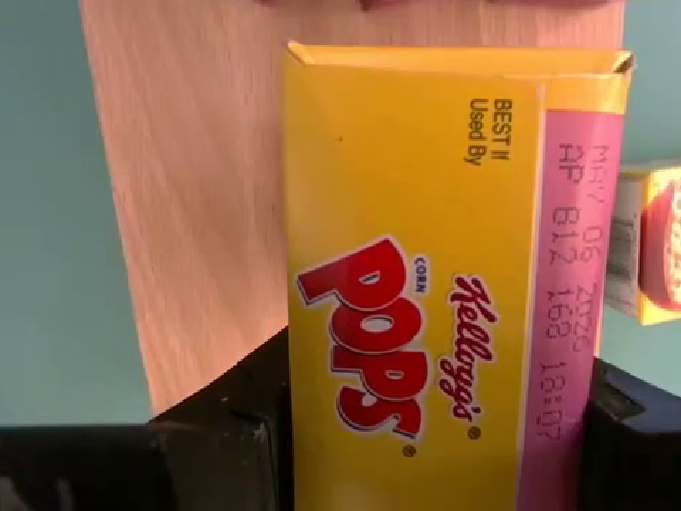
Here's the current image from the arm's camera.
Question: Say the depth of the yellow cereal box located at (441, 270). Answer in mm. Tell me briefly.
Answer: Somewhere near 52 millimeters.

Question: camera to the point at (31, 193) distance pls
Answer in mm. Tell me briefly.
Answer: Somewhere near 202 millimeters.

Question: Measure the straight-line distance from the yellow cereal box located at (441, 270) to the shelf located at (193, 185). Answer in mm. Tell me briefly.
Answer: Roughly 132 millimeters in a straight line.

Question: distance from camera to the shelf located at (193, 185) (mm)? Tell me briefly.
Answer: Its depth is about 166 millimeters.

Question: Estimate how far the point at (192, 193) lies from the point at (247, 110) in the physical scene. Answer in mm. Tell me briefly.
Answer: 35 millimeters

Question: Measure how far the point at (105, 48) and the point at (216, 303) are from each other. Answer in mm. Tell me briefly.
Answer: Around 93 millimeters, point to point.

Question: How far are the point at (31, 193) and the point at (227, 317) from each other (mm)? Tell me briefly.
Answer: I get 102 millimeters.

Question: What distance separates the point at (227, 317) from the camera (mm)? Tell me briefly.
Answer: Somewhere near 178 millimeters.

